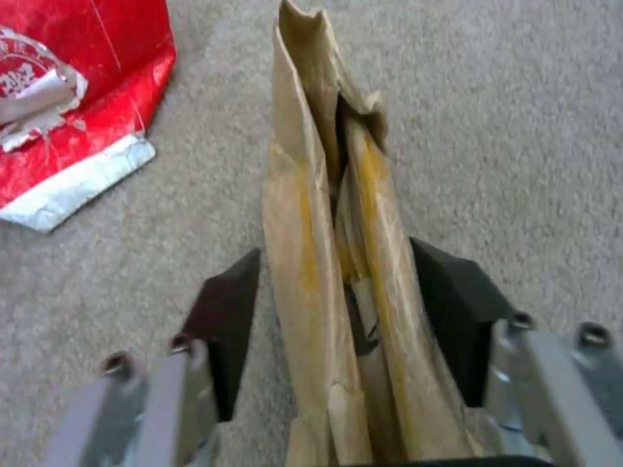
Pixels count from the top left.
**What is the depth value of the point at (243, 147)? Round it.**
Roughly 18 cm.

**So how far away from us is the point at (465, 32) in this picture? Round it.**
Roughly 20 cm.

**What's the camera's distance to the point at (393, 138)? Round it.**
Roughly 18 cm.

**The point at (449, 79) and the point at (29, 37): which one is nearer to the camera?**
The point at (29, 37).

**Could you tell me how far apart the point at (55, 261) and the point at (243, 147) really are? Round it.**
Roughly 11 cm.

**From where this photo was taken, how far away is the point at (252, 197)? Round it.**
Roughly 17 cm.

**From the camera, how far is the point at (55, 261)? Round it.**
Roughly 17 cm.

